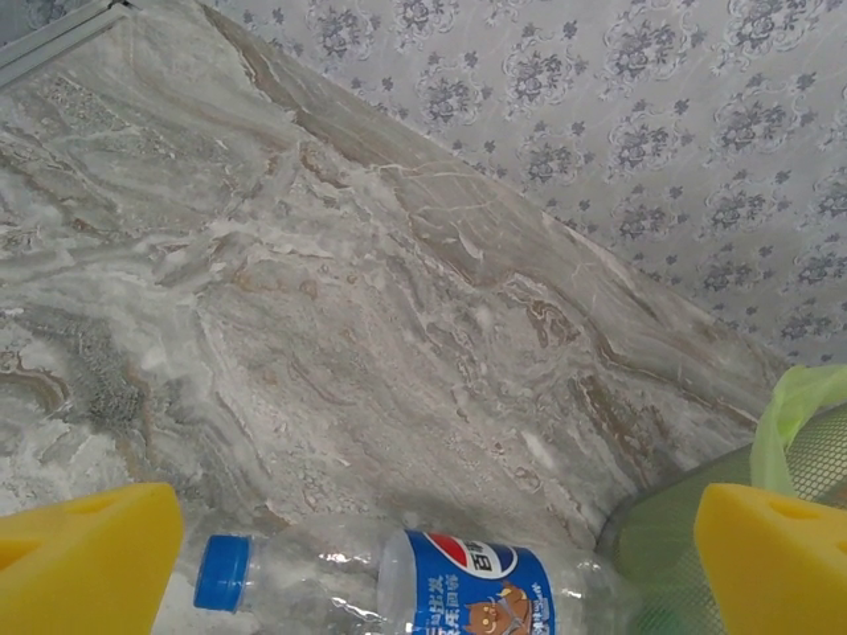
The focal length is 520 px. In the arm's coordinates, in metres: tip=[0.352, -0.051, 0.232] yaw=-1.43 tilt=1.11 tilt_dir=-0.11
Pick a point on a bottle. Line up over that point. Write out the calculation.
Bottle: pixel (331, 576)
Spot straight below the gripper: (244, 615)
Error right in the image ≈ 0.041 m
Error up in the image ≈ 0.020 m
Image right, in the arm's axes = (cos(yaw), sin(yaw)) = (cos(-1.43), sin(-1.43)) = (0.140, -0.990)
Image up, in the arm's axes = (-sin(yaw), cos(yaw)) = (0.990, 0.140)
Move = error right * image right + error up * image up = 0.041 * (0.140, -0.990) + 0.020 * (0.990, 0.140) = (0.026, -0.038) m
Target = tip + move = (0.352, -0.051) + (0.026, -0.038) = (0.378, -0.089) m
Length of the move = sqrt(0.026^2 + (-0.038)^2) = 0.046 m
Lined up to begin with (within 0.02 m)? 0.046 >= 0.02, so no
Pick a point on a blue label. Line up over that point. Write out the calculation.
Blue label: pixel (478, 588)
Spot straight below the gripper: (244, 615)
Error right in the image ≈ 0.099 m
Error up in the image ≈ 0.011 m
Image right, in the arm's axes = (cos(yaw), sin(yaw)) = (cos(-1.43), sin(-1.43)) = (0.140, -0.990)
Image up, in the arm's axes = (-sin(yaw), cos(yaw)) = (0.990, 0.140)
Move = error right * image right + error up * image up = 0.099 * (0.140, -0.990) + 0.011 * (0.990, 0.140) = (0.025, -0.096) m
Target = tip + move = (0.352, -0.051) + (0.025, -0.096) = (0.377, -0.147) m
Length of the move = sqrt(0.025^2 + (-0.096)^2) = 0.099 m
Lined up to begin with (within 0.02 m)? 0.099 >= 0.02, so no
